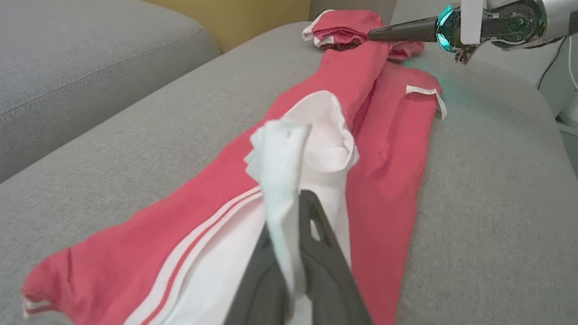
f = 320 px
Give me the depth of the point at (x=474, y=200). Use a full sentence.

From where the picture was taken, the point at (x=474, y=200) is about 10.4 in away.

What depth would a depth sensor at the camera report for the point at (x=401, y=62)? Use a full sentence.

Relative to the camera, the point at (x=401, y=62) sits at a depth of 18.4 in.

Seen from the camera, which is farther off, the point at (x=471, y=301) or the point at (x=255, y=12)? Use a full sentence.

Depth comparison of the point at (x=471, y=301) and the point at (x=255, y=12): the farther is the point at (x=255, y=12).

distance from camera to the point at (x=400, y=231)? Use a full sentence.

The distance from the camera to the point at (x=400, y=231) is 8.6 in.

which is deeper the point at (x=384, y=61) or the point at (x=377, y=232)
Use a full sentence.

As for the point at (x=384, y=61) and the point at (x=377, y=232), the farther away is the point at (x=384, y=61).

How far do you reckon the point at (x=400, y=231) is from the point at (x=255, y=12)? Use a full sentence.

The point at (x=400, y=231) and the point at (x=255, y=12) are 23.8 in apart.

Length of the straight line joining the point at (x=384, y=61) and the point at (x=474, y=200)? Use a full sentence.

From the point at (x=384, y=61) to the point at (x=474, y=200) it is 7.7 in.

